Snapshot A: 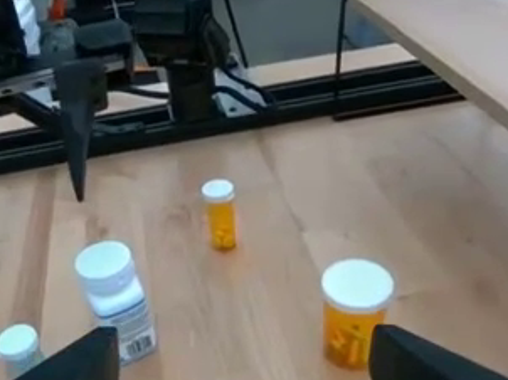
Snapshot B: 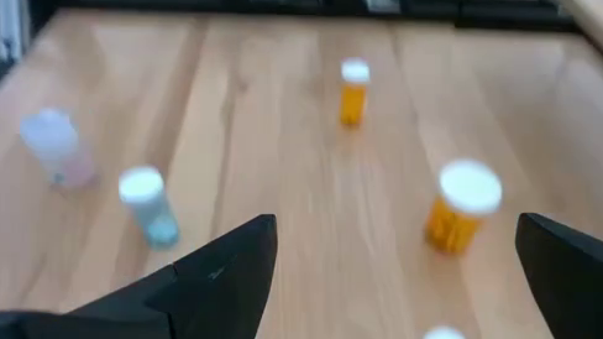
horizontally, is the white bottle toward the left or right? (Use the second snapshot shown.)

left

